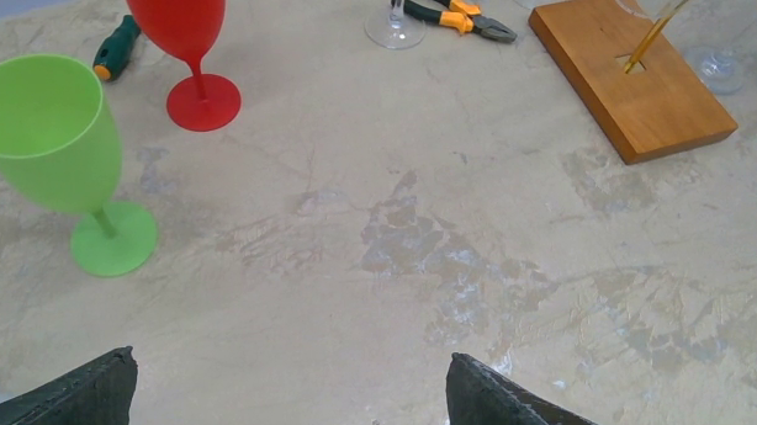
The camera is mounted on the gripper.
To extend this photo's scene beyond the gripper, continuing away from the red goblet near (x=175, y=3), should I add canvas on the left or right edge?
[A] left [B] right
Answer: B
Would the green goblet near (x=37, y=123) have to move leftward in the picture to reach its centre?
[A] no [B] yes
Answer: A
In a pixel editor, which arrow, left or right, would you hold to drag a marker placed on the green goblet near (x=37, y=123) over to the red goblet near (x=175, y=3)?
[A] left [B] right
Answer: B
